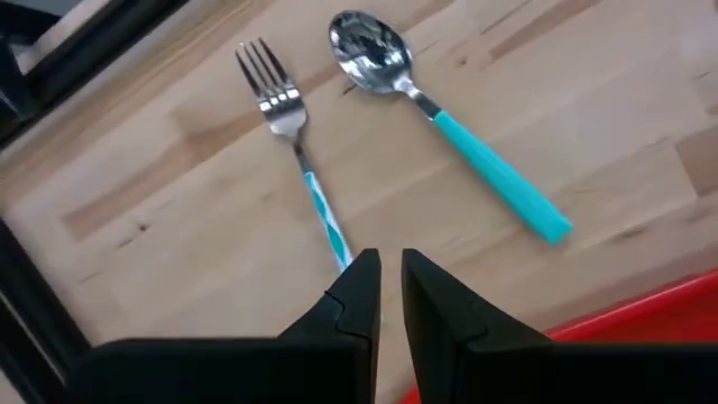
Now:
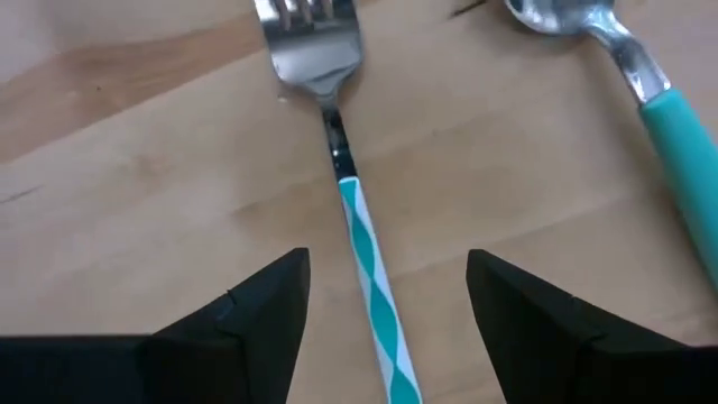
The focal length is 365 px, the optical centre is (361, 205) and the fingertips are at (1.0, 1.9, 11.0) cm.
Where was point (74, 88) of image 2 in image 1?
[189, 150]
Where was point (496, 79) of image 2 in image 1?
[366, 120]
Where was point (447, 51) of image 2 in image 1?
[343, 110]
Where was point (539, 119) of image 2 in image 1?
[390, 136]
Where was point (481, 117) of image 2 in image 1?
[364, 138]
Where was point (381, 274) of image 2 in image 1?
[330, 216]
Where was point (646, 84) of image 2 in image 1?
[432, 111]
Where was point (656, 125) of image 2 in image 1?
[440, 127]
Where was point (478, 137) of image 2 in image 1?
[365, 148]
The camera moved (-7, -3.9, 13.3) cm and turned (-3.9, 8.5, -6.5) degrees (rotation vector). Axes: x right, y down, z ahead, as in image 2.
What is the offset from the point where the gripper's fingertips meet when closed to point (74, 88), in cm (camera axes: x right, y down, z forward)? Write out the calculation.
In image 1: (189, 150)
Lens distortion: small
Corrected for the turn = (189, 150) rotated by (3.9, -8.5, 6.5) degrees = (124, 94)
Disparity in x = 124 − 74 = 50 px
Pixels from centre = 124 − 361 = -237 px
Depth = (focal length × move right − pixels from centre × move ahead) / disparity = (365 × (-7) − (-237) × 13.3) / 50 = (-2555 − (-3152.1)) / 50 = 597.1 / 50 = 11.9 cm
Right of the camera ≈ -9.5 cm
Down from the camera ≈ -3.9 cm
From the fingertips = (right, down, depth) − fingertips = (-9.5, -3.9, 11.9) − (1.0, 1.9, 11.0) = (-10.5, -5.8, 0.9) cm
Between the fingers? no
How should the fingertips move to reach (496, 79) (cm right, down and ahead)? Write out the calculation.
In image 1: (366, 120)
Lens distortion: small
Corrected for the turn = (366, 120) rotated by (3.9, -8.5, 6.5) degrees = (323, 91)
Disparity in x = 323 − 496 = -173 px
Pixels from centre = 323 − 361 = -38 px
Depth = (focal length × move right − pixels from centre × move ahead) / disparity = (365 × (-7) − (-38) × 13.3) / (-173) = (-2555 − (-505.4)) / (-173) = -2049.6 / (-173) = 11.8 cm
Right of the camera = (x − centre x) × depth / focal length = (496 − 361) × 11.8 / 365 = 4.4 cm
Down from the camera = (y − centre y) × depth / focal length = (79 − 205) × 11.8 / 365 = -4.1 cm
From the fingertips = (right, down, depth) − fingertips = (4.4, -4.1, 11.8) − (1.0, 1.9, 11.0) = (3.4, -6.0, 0.8) cm
Between the fingers? no
